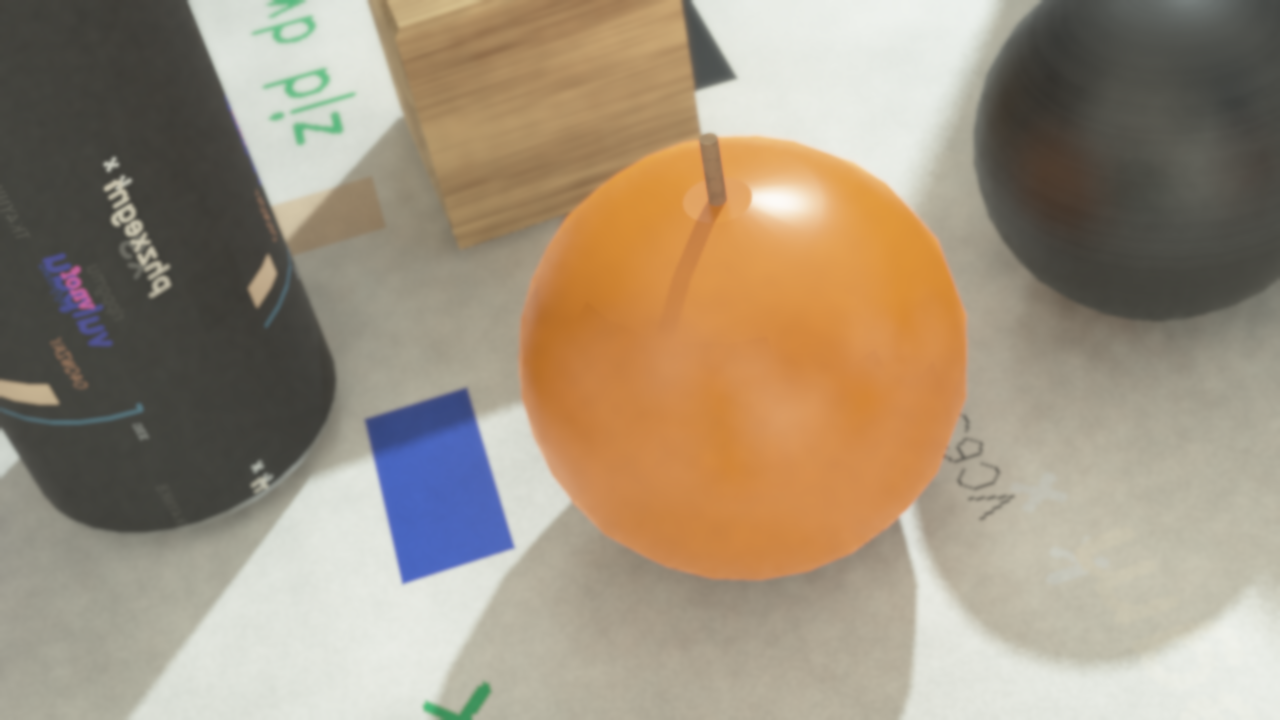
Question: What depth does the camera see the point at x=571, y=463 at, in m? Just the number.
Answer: 0.219

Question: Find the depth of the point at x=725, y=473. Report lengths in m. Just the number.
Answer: 0.207

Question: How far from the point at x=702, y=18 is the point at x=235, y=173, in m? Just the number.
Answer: 0.137

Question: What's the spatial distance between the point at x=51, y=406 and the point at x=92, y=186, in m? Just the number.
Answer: 0.041

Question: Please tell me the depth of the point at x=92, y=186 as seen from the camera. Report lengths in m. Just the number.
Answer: 0.217

